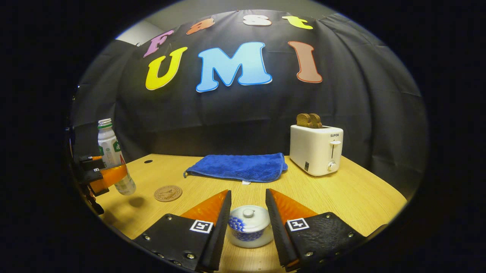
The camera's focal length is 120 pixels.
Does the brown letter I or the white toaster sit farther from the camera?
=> The brown letter I
